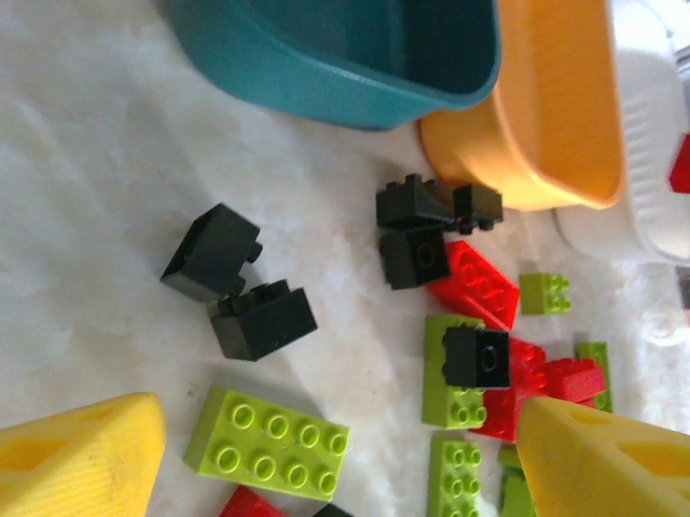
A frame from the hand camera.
<question>After mirroring the image top-to-bottom, is the orange tub located at 542,142 on the right or left side?
A. right B. left</question>
<answer>A</answer>
<question>To tow the orange tub located at 542,142 closer to the centre of the photo, which side of it should the rope be tied to, left or right?
A. left B. right</question>
<answer>A</answer>
